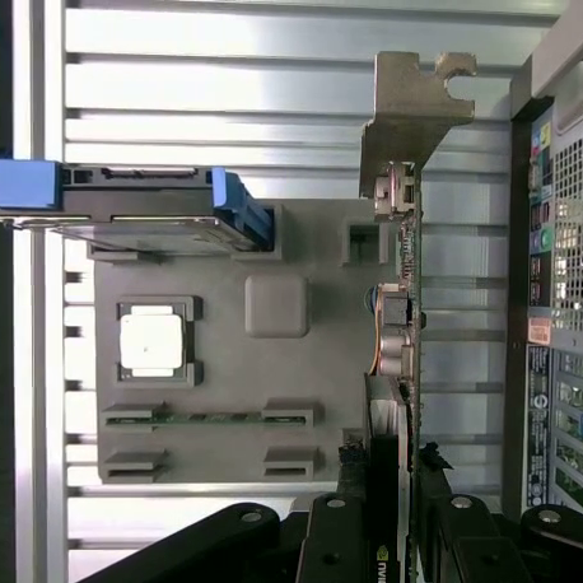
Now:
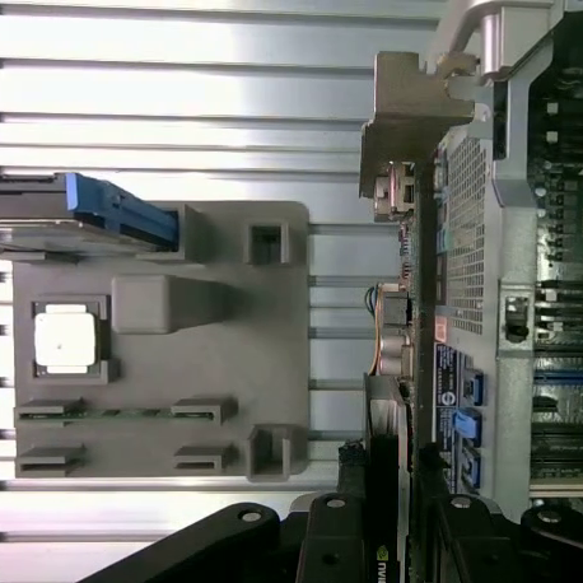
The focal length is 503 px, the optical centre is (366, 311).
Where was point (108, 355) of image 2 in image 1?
[193, 358]
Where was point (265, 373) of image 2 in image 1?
[352, 376]
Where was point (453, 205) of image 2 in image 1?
[561, 205]
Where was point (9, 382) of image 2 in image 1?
[87, 385]
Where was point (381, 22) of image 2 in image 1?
[470, 17]
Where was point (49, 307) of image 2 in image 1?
[134, 308]
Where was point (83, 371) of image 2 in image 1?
[169, 374]
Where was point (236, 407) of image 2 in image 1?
[323, 412]
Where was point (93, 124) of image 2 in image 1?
[175, 120]
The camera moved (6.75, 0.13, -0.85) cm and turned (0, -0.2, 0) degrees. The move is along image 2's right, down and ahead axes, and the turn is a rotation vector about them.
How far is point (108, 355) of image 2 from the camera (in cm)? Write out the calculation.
Same point in image 1: (193, 358)
Lens distortion: small
With the camera's turn undone = (193, 358) rotated by (0, 0.2, 0) degrees = (195, 358)
Disparity in x = 195 - 108 = 87 px
Pixels from centre = 195 - 366 = -171 px
Depth = (focal length · move right - pixels from centre · move ahead) / disparity = (503 · 6.75 - (-171) · (-0.85)) / 87 = (3395.25 - 145.35) / 87 = 3249.9 / 87 = 37.4 cm
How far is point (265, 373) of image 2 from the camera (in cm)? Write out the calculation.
Same point in image 1: (352, 376)
Lens distortion: small
With the camera's turn undone = (352, 376) rotated by (0, 0.2, 0) degrees = (354, 376)
Disparity in x = 354 - 265 = 89 px
Pixels from centre = 354 - 366 = -12 px
Depth = (focal length · move right - pixels from centre · move ahead) / disparity = (503 · 6.75 - (-12) · (-0.85)) / 89 = (3395.25 - 10.2) / 89 = 3385.05 / 89 = 38.0 cm
